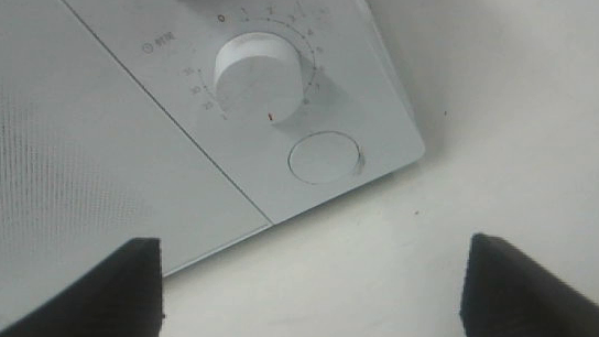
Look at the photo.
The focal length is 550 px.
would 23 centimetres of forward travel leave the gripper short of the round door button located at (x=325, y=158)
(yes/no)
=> No
